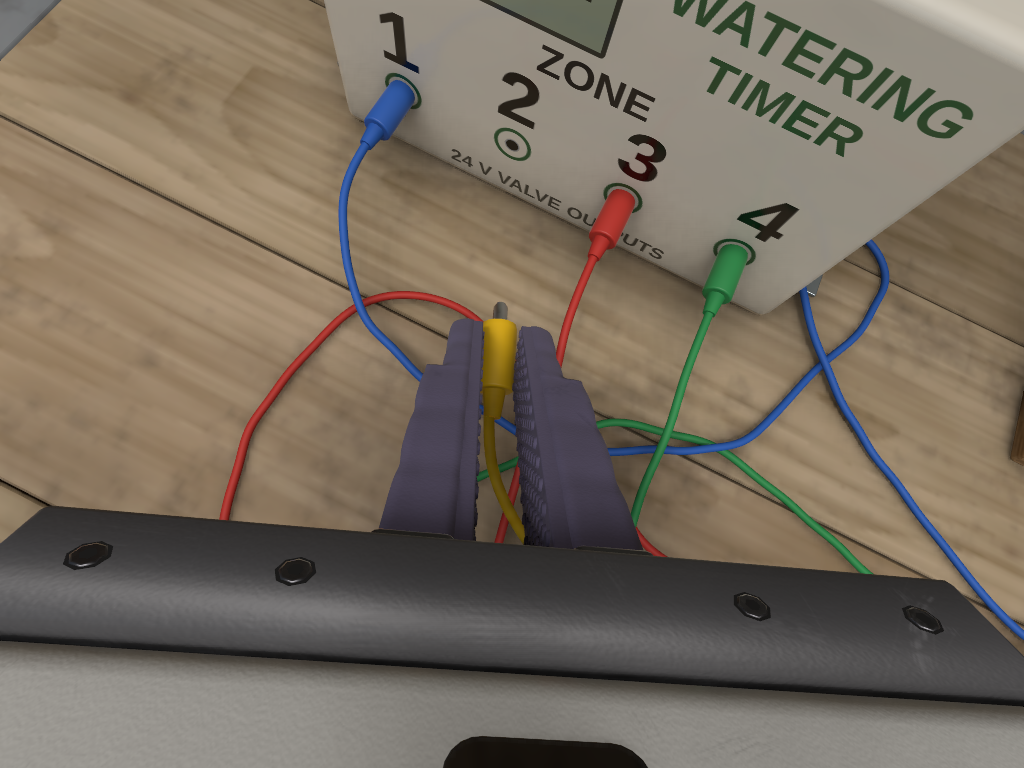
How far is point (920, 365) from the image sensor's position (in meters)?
0.316

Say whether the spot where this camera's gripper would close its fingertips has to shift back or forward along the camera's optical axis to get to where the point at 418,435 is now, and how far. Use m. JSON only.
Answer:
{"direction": "back", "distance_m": 0.085}

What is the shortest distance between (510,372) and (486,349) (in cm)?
1.2

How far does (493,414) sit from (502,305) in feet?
0.140

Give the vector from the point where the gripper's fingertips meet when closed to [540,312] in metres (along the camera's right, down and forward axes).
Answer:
(0.020, -0.027, 0.092)

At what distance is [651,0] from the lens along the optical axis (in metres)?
0.185

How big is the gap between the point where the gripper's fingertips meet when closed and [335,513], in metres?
0.118

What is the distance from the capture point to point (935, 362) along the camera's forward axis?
31.8 centimetres

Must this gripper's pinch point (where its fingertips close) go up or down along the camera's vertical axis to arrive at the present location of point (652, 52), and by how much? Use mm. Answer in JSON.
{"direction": "up", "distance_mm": 106}

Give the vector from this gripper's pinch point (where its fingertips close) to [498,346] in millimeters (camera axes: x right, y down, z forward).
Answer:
(0, -2, -3)

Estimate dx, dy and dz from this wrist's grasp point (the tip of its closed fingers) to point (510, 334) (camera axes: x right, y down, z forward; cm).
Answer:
(0.4, -0.7, 0.0)

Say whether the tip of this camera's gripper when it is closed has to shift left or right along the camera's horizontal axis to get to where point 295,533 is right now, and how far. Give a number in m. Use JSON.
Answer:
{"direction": "left", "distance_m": 0.024}

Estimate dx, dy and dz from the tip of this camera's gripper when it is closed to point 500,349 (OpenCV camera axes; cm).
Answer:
(0.1, -0.1, -0.3)

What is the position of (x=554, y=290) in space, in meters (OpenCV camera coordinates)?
(0.023, -0.050, 0.304)

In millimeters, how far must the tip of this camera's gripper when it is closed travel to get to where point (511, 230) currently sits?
127

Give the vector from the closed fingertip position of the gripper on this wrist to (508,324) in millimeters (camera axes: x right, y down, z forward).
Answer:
(4, -11, 1)

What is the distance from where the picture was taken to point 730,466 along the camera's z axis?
28.8 centimetres

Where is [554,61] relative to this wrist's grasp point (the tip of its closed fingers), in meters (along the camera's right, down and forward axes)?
(0.022, -0.116, 0.015)

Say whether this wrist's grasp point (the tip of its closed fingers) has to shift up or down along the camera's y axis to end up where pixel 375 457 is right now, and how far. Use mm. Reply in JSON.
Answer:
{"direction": "down", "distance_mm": 46}
